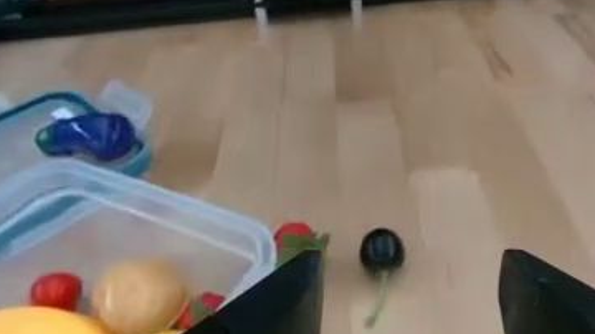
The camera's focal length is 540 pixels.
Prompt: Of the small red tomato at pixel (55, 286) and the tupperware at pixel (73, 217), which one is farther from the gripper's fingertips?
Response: the tupperware

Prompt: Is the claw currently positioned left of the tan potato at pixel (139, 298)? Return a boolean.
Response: false

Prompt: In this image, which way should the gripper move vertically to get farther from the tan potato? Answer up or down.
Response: up

